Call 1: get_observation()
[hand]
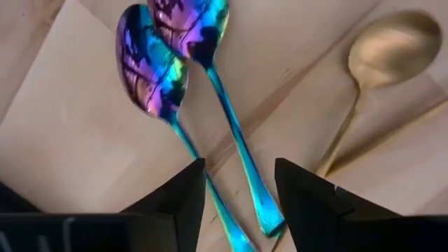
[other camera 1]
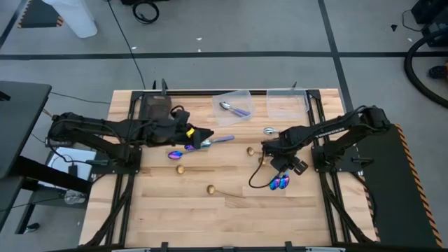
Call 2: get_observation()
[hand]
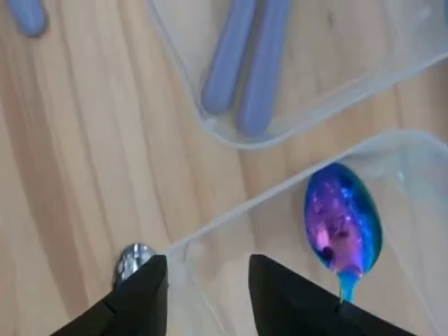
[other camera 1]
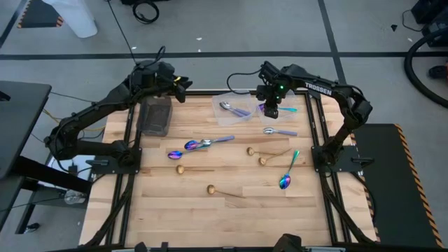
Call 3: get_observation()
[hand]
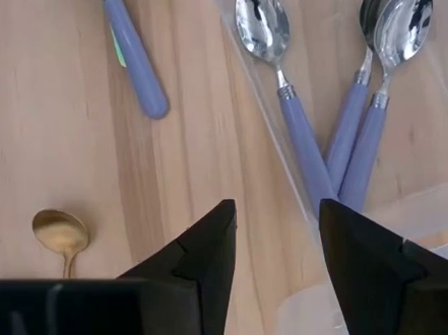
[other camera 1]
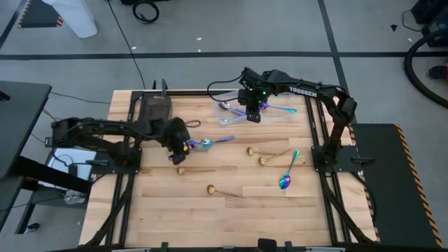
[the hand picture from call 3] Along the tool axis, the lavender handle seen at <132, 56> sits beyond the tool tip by 14.0 centimeters.
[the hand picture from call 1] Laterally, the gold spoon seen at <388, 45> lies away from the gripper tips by 7.1 centimeters right.
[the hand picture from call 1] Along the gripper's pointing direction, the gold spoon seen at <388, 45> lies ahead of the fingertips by 2.1 centimeters.
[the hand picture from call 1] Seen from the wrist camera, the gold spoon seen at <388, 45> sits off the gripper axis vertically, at 5.5 centimeters up.
